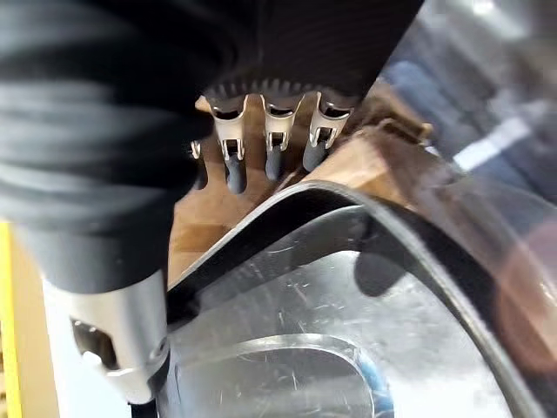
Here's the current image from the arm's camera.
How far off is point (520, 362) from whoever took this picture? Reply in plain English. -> Point (520, 362) has a depth from the camera of 7.7 centimeters.
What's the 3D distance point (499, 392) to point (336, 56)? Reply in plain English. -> The estimated distance from point (336, 56) to point (499, 392) is 10.0 centimeters.
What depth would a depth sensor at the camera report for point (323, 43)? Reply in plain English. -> In camera coordinates, point (323, 43) has a depth of 6.1 centimeters.
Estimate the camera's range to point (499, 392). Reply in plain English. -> The z-distance from the camera to point (499, 392) is 7.6 centimeters.
